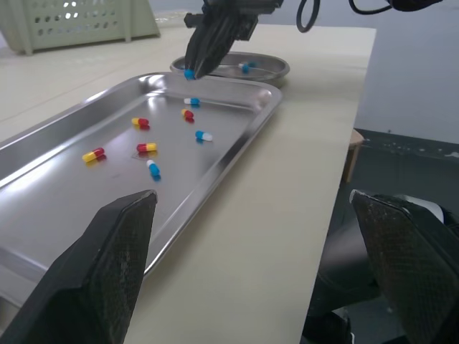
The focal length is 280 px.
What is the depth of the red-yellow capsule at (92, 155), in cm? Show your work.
True size ≈ 2.0 cm
Opposite edges: (83, 160), (103, 149)
Size in the image = √((103 - 83)² + (160 - 149)²) = 23 px
Depth = focal length · true size / size in the image = 280 · 2.0 / 23 = 24.3 cm
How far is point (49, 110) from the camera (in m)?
0.373
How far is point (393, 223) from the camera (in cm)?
7.8
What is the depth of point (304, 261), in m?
0.170
